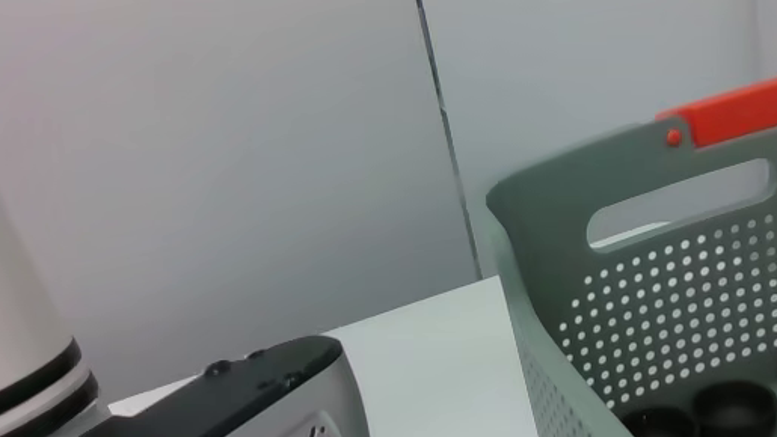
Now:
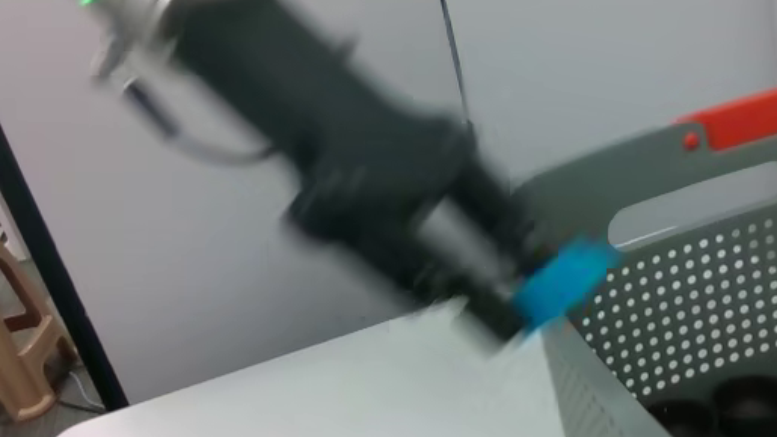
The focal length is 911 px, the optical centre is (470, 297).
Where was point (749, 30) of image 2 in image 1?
[730, 23]
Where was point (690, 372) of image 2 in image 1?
[670, 378]
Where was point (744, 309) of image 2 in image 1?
[726, 312]
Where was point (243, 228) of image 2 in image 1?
[208, 223]
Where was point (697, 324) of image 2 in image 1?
[678, 328]
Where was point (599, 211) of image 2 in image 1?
[577, 211]
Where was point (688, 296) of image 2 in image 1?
[669, 299]
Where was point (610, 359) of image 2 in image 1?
[587, 365]
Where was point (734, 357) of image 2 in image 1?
[714, 362]
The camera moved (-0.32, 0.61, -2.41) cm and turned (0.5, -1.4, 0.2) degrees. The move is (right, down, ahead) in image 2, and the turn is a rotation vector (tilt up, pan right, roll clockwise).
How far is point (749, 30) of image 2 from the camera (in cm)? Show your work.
Match in image 1: (730, 23)
Lens distortion: small
With the camera's turn undone = (730, 23) rotated by (-0.5, 1.4, -0.2) degrees = (753, 29)
Shift in x = 753 − 749 = 4 px, too small to triangulate
Depth by eye ≈ 82.0 cm
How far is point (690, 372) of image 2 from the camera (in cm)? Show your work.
Match in image 1: (670, 378)
Lens distortion: small
With the camera's turn undone = (670, 378) rotated by (-0.5, 1.4, -0.2) degrees = (694, 386)
Shift in y = 386 − 372 = 14 px
Pixels from centre = 386 − 297 = 89 px
Depth = (focal length × move down − pixels from centre × move ahead) / shift = (911 × 0.61 − 89 × (-2.41)) / 14 = (555.71 − (-214.49)) / 14 = 770.2 / 14 = 55.0 cm
